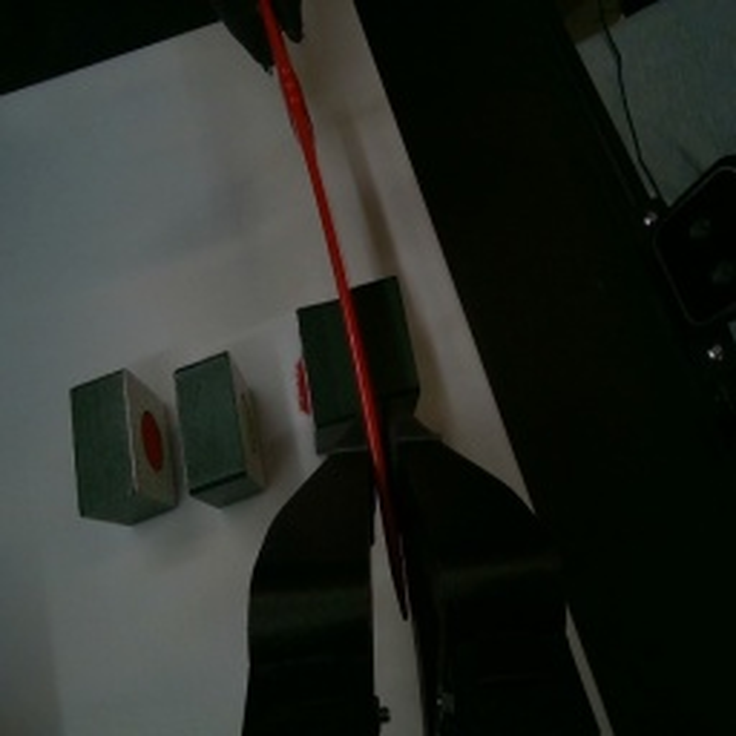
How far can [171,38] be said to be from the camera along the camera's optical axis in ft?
0.77

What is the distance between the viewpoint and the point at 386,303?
15.9 cm

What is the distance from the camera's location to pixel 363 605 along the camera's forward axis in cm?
7.0

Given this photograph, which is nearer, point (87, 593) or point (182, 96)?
point (87, 593)

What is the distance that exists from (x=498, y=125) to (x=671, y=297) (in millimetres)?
100

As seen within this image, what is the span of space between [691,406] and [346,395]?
0.483 feet

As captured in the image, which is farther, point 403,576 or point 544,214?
point 544,214

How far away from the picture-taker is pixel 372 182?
211 millimetres

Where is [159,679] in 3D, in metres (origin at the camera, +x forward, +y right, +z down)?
(0.167, -0.080, 0.088)

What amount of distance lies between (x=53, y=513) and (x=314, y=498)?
0.15m

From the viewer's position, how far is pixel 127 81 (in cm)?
22.8

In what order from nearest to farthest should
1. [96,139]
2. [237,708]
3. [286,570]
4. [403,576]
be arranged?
1. [286,570]
2. [403,576]
3. [237,708]
4. [96,139]

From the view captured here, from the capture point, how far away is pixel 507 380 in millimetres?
188

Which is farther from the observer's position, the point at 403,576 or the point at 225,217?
the point at 225,217

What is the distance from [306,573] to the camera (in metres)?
0.07

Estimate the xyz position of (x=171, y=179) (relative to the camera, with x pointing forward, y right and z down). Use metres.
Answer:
(0.214, -0.097, -0.069)

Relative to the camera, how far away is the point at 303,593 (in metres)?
0.07

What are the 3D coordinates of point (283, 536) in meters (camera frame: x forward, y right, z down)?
(0.081, -0.016, 0.023)

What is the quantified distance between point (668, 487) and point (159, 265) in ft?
0.76

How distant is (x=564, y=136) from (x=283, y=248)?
5.65 inches

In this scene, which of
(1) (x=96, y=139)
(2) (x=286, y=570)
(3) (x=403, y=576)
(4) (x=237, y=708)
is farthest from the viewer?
(1) (x=96, y=139)

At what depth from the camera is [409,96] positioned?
22.4 centimetres

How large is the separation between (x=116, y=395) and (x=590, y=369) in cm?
18.9
